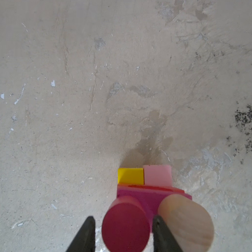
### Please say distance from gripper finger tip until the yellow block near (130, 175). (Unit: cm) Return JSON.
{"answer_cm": 8.6}

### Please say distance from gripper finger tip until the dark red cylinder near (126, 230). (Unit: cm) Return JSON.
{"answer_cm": 0.5}

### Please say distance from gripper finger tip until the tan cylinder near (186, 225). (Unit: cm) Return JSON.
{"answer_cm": 4.0}

